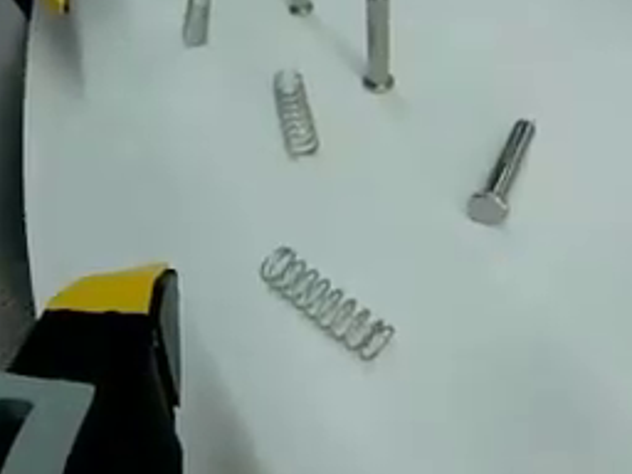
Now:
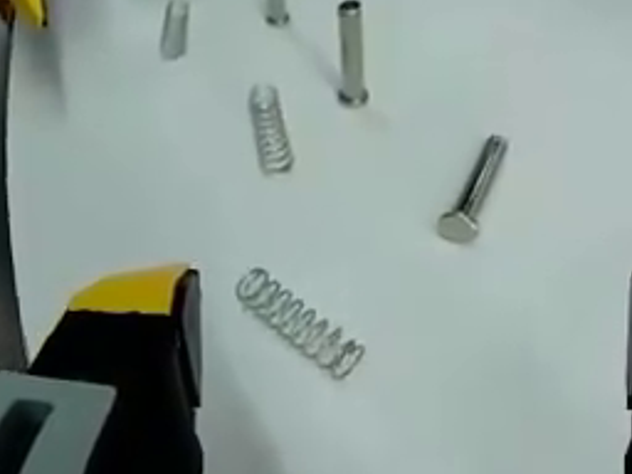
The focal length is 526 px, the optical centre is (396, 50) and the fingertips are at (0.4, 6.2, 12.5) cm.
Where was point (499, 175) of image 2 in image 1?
[527, 158]
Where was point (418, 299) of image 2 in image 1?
[447, 281]
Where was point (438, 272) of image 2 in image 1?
[467, 254]
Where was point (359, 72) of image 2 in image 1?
[384, 57]
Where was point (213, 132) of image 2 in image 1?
[237, 116]
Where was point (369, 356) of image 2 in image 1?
[397, 337]
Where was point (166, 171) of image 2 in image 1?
[189, 154]
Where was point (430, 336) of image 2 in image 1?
[460, 318]
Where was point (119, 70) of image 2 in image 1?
[141, 56]
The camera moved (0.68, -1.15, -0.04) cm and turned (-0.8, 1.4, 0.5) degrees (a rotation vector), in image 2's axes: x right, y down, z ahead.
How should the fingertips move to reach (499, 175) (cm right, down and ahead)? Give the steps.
In image 1: (527, 158)
Lens distortion: small
Corrected for the turn = (527, 158) rotated by (0.8, -1.4, -0.5) degrees = (514, 149)
Shift in y = 149 - 175 = -26 px
Pixels from centre = 149 - 50 = 99 px
Depth = (focal length · move down - pixels from centre · move ahead) / shift = (526 · (-1.15) - 99 · (-0.04)) / (-26) = (-604.9 - (-3.96)) / (-26) = -600.94 / (-26) = 23.1 cm
Right of the camera ≈ 4.7 cm
Down from the camera ≈ 5.7 cm
Offset = (right, down, depth) - fingertips = (4.7, 5.7, 23.1) - (0.4, 6.2, 12.5) = (4.3, -0.5, 10.6) cm
If I closed now, would that point be between the fingertips? no
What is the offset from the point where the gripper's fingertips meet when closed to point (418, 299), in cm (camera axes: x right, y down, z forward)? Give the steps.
In image 1: (447, 281)
Lens distortion: too large to triangulate
Estimated depth ≈ 18.2 cm
Right of the camera ≈ 0.8 cm
Down from the camera ≈ 9.4 cm
Offset = (right, down, depth) - fingertips = (0.8, 9.4, 18.2) - (0.4, 6.2, 12.5) = (0.4, 3.2, 5.7) cm
If I closed now, would that point be between the fingertips? no
